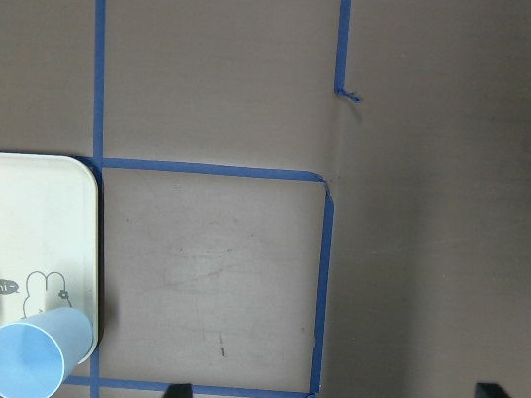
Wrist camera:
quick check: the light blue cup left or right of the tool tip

left

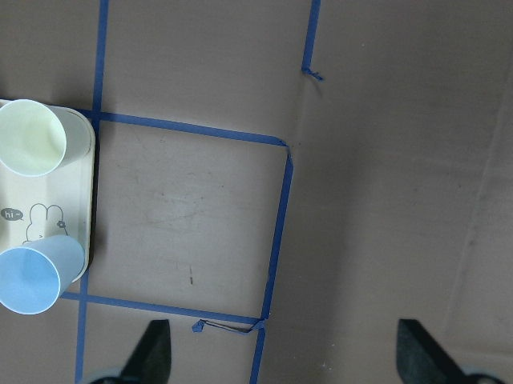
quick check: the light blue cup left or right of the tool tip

left

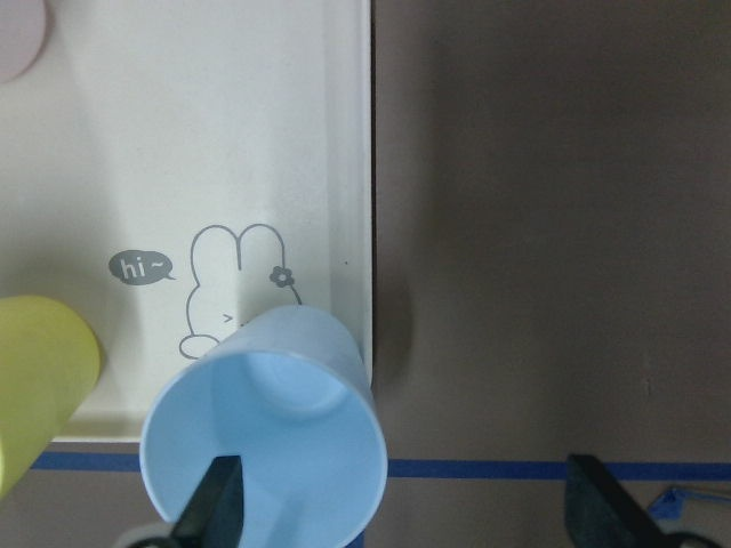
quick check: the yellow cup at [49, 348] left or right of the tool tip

left

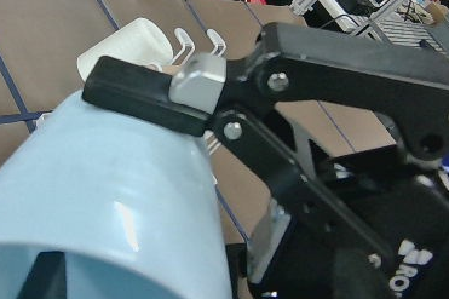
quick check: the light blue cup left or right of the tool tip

left

